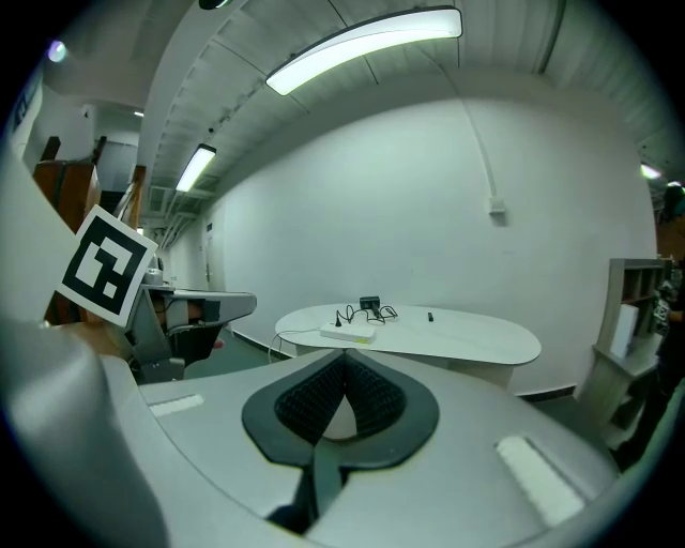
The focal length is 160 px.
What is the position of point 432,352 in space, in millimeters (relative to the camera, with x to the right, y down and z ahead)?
(281, 260, 447)

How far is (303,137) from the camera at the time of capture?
1.16 metres

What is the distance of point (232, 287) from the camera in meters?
1.91

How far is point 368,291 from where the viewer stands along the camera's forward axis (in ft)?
3.36

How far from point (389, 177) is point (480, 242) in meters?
0.64

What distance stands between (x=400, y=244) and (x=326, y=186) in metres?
0.68

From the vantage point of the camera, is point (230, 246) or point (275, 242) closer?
point (275, 242)

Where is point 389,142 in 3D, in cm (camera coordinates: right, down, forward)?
(27.9, -82.0, 84.7)

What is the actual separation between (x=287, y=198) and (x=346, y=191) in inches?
22.85

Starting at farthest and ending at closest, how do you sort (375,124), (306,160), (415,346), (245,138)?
(245,138) > (306,160) > (375,124) > (415,346)

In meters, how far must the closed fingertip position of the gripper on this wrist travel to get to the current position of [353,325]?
0.57

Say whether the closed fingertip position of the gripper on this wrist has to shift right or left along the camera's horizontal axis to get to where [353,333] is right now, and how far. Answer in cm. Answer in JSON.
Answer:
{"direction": "right", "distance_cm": 3.9}

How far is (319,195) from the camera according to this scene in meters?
1.13

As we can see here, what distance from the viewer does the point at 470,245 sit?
0.72 metres

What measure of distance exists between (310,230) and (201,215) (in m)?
2.96

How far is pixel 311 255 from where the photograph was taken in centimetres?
121.1

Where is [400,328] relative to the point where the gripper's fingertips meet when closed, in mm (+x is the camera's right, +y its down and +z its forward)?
(247, 192, 547)

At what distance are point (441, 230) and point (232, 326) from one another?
2754 mm

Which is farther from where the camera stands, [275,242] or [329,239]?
[275,242]

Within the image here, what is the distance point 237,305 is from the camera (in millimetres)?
140

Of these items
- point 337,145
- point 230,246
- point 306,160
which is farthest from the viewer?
point 230,246

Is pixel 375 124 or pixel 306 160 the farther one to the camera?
pixel 306 160

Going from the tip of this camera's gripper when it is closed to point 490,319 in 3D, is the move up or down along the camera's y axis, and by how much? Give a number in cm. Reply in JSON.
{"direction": "down", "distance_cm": 18.4}

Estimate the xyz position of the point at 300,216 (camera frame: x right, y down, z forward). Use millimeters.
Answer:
(-362, -441, 1232)

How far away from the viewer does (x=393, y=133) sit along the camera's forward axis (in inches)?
32.41

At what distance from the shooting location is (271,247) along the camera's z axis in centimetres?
143.6

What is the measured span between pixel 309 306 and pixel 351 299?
1.284 feet
